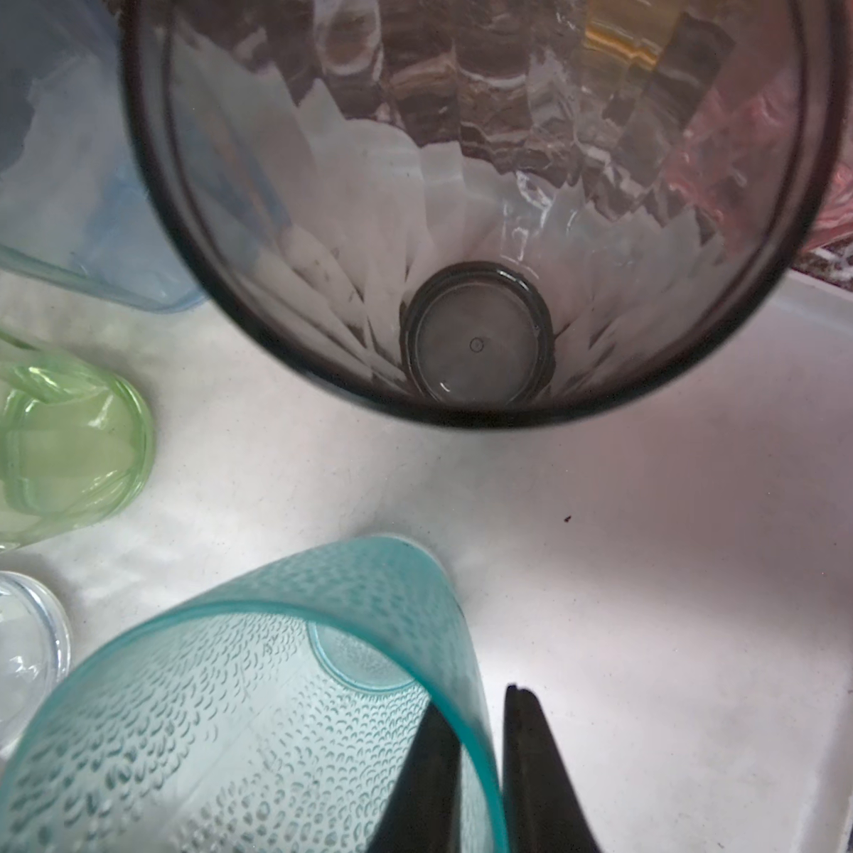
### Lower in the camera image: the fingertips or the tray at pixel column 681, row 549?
The fingertips are lower in the camera image.

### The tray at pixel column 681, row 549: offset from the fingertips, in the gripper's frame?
It's 80mm to the right, 35mm down and 91mm forward in the gripper's frame.

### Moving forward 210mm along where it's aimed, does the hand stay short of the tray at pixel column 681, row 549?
no

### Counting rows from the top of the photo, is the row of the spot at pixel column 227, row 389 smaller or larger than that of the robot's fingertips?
The row number is smaller for the spot at pixel column 227, row 389.

